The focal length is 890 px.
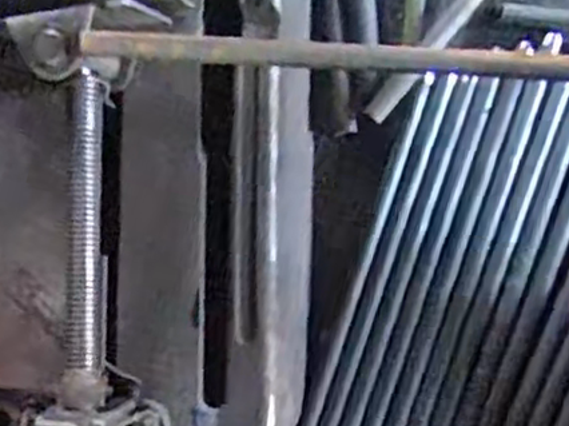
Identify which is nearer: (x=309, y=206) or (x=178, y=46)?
(x=178, y=46)

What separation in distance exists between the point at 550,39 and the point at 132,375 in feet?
0.98

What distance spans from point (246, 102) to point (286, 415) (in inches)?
6.85

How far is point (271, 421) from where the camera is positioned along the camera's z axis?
1.561 ft

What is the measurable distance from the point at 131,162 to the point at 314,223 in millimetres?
116

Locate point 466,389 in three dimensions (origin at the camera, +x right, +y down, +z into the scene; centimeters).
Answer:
(10.5, 10.2, 50.8)

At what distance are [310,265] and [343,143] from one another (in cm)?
7.5

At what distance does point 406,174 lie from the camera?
20.35 inches

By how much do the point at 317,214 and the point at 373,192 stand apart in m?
0.04

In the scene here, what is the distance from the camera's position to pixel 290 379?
0.51 m

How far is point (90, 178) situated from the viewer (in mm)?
457

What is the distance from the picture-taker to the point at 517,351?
50.3cm

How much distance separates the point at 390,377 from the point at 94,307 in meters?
0.18

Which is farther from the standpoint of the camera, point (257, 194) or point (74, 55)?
point (257, 194)

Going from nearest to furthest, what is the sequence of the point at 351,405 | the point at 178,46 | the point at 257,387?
the point at 178,46 < the point at 257,387 < the point at 351,405

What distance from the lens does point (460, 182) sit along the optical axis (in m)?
0.51

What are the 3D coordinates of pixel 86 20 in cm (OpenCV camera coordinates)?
(-9.3, -9.0, 42.6)

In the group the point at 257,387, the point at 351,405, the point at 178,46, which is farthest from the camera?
the point at 351,405

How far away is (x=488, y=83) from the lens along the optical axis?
0.51 metres

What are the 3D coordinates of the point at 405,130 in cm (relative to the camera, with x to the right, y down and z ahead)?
(7.0, -4.8, 51.7)

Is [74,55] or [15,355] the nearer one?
[74,55]

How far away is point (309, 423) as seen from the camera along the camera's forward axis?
525 mm

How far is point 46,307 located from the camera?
49.3cm
